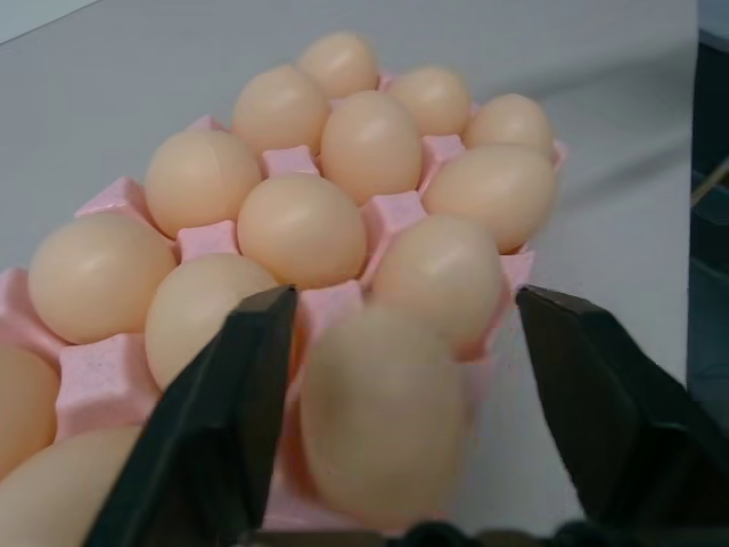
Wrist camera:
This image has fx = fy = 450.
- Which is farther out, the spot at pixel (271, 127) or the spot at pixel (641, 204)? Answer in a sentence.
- Of the spot at pixel (271, 127) and the spot at pixel (641, 204), the one with the larger depth is the spot at pixel (641, 204).
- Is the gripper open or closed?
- The gripper is open, with its two fingers spread apart.
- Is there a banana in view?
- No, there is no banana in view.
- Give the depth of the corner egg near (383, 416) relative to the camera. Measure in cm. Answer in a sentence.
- From the viewpoint of this photo, the corner egg near (383, 416) is 9.3 cm away.
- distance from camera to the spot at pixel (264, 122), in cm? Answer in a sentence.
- The depth of the spot at pixel (264, 122) is 16.2 cm.
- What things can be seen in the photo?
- Eggs, a pink egg tray, a pale tabletop, dark gripper fingers
